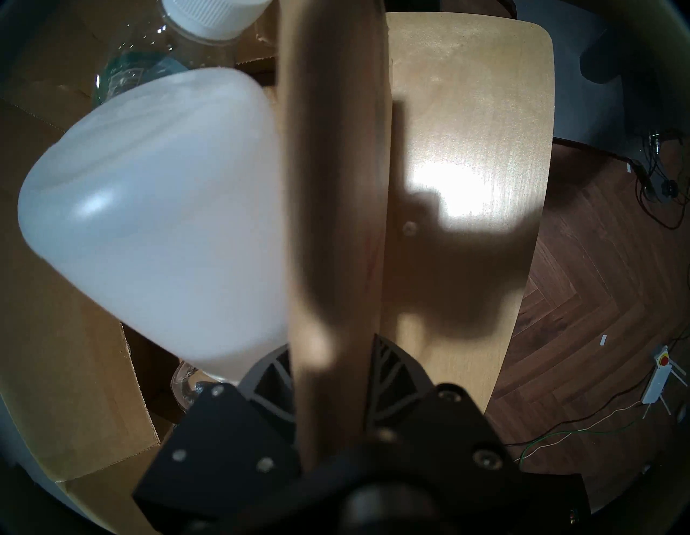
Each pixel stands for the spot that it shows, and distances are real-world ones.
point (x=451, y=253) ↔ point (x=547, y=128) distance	5.6 inches
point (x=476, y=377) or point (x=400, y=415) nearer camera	point (x=400, y=415)
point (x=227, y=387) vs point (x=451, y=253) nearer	point (x=227, y=387)
